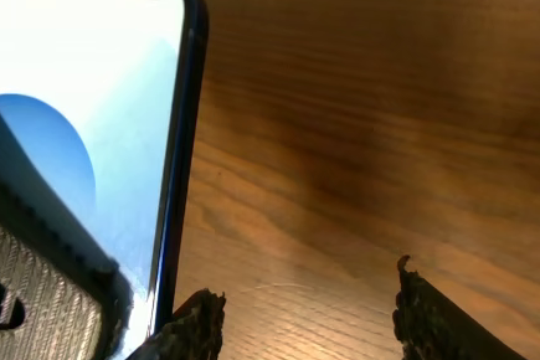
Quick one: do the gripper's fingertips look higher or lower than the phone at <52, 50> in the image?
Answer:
Lower.
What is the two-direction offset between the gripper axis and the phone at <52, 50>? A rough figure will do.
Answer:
Left: 5cm and up: 6cm.
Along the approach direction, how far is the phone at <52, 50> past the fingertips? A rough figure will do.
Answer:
2cm.
